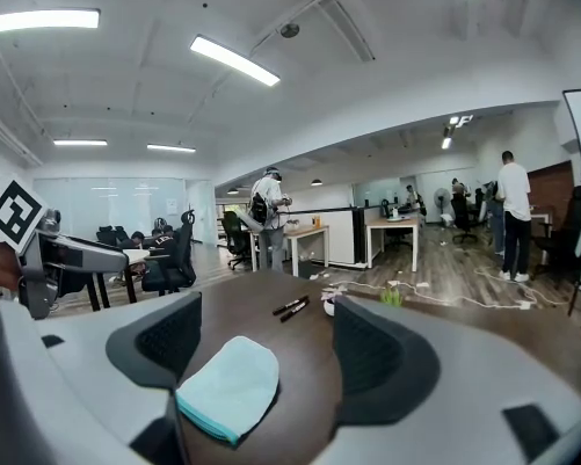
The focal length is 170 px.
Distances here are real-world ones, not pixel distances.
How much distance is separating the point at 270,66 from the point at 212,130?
295.4 cm

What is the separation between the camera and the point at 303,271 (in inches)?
101.61

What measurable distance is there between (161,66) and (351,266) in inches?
181.62

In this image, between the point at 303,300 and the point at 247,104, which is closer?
the point at 303,300

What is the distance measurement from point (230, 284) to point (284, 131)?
3.382m

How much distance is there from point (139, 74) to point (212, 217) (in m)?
4.204

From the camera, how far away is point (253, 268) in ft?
9.898

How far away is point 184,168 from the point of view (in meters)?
4.448

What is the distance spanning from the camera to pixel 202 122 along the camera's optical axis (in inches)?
143.81

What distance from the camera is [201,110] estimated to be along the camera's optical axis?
125.36 inches

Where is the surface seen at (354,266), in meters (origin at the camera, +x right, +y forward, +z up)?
(1.017, 2.780, -0.542)

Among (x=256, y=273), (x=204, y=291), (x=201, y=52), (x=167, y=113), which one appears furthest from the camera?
(x=167, y=113)

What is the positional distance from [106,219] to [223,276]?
11.962 ft

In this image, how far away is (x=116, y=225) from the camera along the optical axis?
3227 millimetres

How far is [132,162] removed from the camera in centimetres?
337.2

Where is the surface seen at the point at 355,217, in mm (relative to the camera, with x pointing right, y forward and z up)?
(1019, 2710, 222)

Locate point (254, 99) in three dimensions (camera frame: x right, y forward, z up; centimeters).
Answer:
(-74.1, 325.0, 302.7)

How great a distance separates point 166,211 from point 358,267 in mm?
4881

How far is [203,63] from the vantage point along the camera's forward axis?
188.8cm

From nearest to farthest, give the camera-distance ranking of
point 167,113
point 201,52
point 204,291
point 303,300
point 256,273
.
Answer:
point 303,300 → point 204,291 → point 256,273 → point 201,52 → point 167,113

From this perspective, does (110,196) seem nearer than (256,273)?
No

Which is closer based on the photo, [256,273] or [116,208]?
[256,273]

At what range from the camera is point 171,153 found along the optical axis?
4087mm
